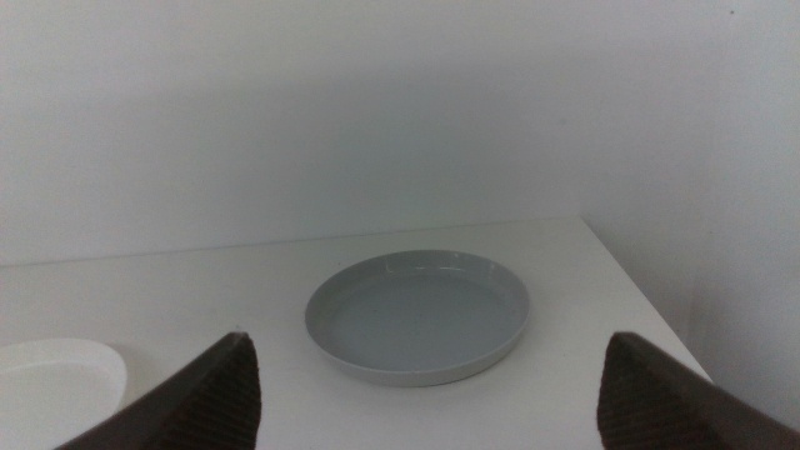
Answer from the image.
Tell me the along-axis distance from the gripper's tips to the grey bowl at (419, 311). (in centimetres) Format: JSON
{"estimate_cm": 33.6}

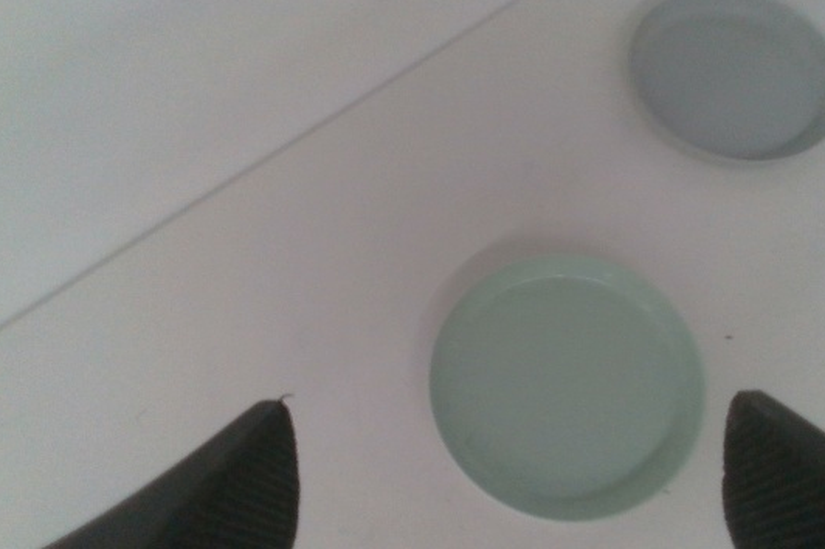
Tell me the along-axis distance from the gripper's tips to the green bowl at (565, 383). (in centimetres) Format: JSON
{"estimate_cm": 32.5}

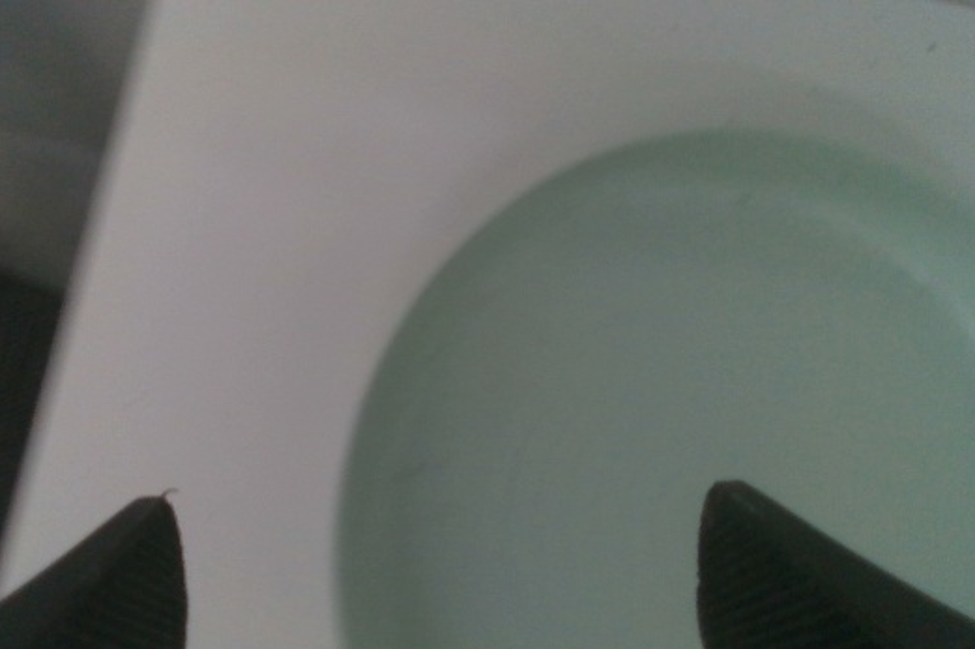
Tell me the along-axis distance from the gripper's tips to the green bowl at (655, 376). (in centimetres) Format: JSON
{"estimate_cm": 10.1}

